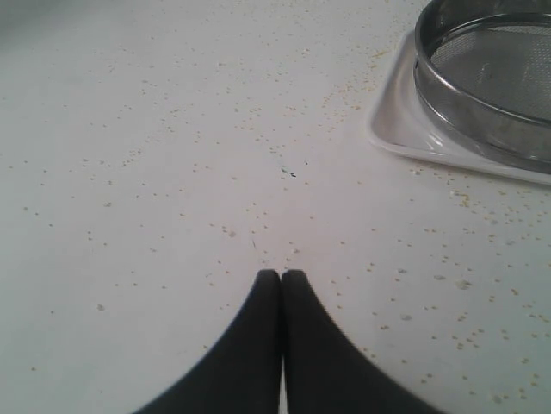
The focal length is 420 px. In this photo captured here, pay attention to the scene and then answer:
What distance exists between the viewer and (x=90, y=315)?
259mm

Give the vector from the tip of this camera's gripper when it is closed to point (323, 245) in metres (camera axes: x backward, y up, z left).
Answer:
(-0.159, -0.006, -0.031)

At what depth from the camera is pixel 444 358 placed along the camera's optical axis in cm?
22.4

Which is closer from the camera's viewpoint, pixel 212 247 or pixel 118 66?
pixel 212 247

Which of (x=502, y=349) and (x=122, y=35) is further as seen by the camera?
(x=122, y=35)

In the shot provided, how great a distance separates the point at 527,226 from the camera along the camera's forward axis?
0.901ft

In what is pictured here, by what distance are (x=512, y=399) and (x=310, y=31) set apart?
388 mm

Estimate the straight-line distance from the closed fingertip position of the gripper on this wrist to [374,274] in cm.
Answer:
15.4

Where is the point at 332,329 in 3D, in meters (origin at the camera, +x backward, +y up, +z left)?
(-0.086, -0.028, -0.012)

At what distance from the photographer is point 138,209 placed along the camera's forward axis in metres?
0.315

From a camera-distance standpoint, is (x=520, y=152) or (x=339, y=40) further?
(x=339, y=40)

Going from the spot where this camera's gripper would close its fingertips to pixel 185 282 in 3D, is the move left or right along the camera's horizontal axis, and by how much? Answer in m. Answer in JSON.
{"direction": "left", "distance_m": 0.058}

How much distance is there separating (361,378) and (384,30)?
0.447 m

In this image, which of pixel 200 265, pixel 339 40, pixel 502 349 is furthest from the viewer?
pixel 339 40

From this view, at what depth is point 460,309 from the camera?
241 millimetres

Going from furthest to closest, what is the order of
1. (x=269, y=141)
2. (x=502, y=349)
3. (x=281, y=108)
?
(x=281, y=108), (x=269, y=141), (x=502, y=349)

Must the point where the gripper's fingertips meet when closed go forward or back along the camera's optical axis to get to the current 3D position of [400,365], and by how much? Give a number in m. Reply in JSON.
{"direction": "forward", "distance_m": 0.104}

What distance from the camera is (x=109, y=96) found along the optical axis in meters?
0.422

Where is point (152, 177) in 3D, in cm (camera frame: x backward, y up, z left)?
(-33.6, 0.8, 9.6)

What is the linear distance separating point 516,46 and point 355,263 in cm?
27.4

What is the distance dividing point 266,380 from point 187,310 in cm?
19.8

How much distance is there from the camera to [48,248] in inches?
11.70

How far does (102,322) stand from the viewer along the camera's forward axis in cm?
25.6

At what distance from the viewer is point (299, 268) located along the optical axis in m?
0.268

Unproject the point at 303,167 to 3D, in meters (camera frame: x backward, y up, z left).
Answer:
(-0.328, 0.016, -0.023)

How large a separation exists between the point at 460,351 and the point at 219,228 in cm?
16.3

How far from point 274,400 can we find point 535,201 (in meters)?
0.285
